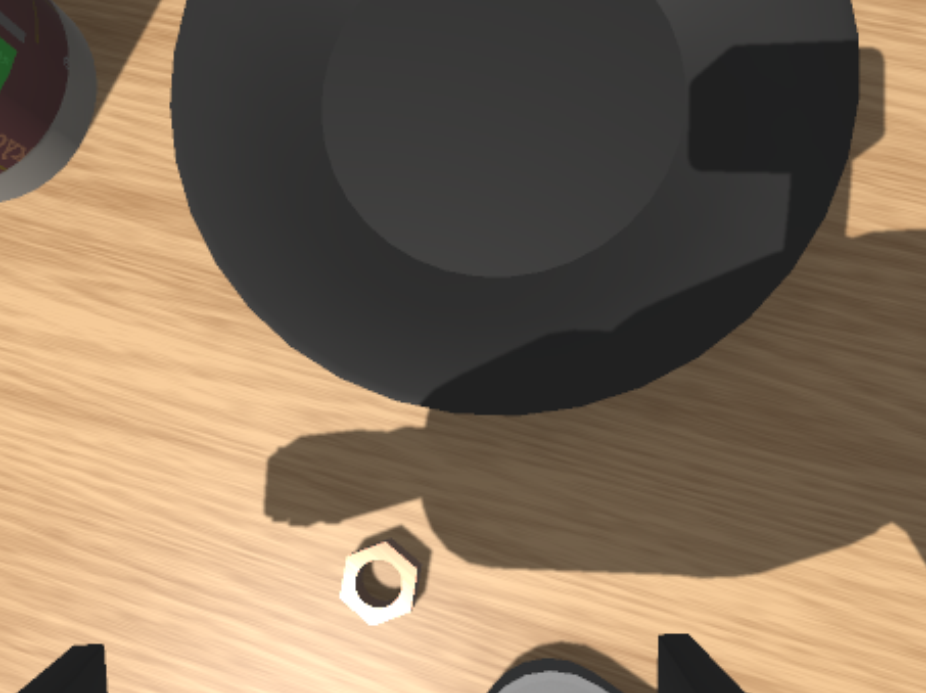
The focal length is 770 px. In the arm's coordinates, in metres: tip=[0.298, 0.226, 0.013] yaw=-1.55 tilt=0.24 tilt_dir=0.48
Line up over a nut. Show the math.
Nut: pixel (364, 597)
Going straight down, the gripper lands at: (423, 600)
Error right in the picture ≈ -0.016 m
Error up in the picture ≈ 0.002 m
Picture right, in the arm's axes = (cos(yaw), sin(yaw)) = (cos(-1.55), sin(-1.55)) = (0.021, -1.000)
Picture up, in the arm's axes = (-sin(yaw), cos(yaw)) = (1.000, 0.021)
Move = error right × picture right + error up × picture up = -0.016 × (0.021, -1.000) + 0.002 × (1.000, 0.021) = (0.002, 0.016) m
New position = tip + move = (0.298, 0.226) + (0.002, 0.016) = (0.300, 0.242) m
Length of the move = √(0.002² + 0.016²) = 0.016 m
Lined up before the move (within 0.02 m)? 0.016 < 0.02, so yes
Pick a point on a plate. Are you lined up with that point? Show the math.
Plate: pixel (512, 129)
Going straight down, the gripper lands at: (423, 600)
Error right in the picture ≈ 0.027 m
Error up in the picture ≈ 0.131 m
Picture right, in the arm's axes = (cos(yaw), sin(yaw)) = (cos(-1.55), sin(-1.55)) = (0.021, -1.000)
Picture up, in the arm's axes = (-sin(yaw), cos(yaw)) = (1.000, 0.021)
Move = error right × picture right + error up × picture up = 0.027 × (0.021, -1.000) + 0.131 × (1.000, 0.021) = (0.132, -0.024) m
New position = tip + move = (0.298, 0.226) + (0.132, -0.024) = (0.430, 0.202) m
Length of the move = √(0.132² + (-0.024)²) = 0.134 m
Lined up (within 0.02 m)? 0.134 ≥ 0.02, so no
